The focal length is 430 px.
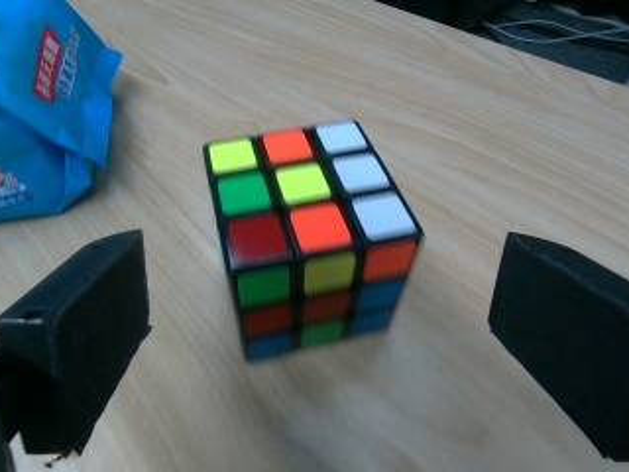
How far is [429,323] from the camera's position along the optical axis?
16.6 cm

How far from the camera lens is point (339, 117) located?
25.1 cm

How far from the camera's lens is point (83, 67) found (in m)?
0.208

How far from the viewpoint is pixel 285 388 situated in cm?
14.6

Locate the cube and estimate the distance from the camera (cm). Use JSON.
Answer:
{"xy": [307, 231], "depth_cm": 11.7}

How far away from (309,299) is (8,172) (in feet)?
0.460

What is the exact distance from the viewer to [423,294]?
6.84 inches

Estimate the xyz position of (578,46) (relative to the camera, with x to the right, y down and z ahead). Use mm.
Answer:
(918, -663, 1569)

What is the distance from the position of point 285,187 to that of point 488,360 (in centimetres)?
9.6

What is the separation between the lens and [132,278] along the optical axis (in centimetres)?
7.5

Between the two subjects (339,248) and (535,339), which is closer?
(535,339)

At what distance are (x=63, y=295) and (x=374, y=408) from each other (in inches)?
4.41

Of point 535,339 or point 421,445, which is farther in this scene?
point 421,445

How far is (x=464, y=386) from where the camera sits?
150 mm

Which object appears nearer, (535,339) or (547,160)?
(535,339)

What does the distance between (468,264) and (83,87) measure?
199 mm

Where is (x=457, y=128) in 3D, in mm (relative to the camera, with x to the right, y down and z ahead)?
(79, -60, 247)

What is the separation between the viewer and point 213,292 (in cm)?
16.9
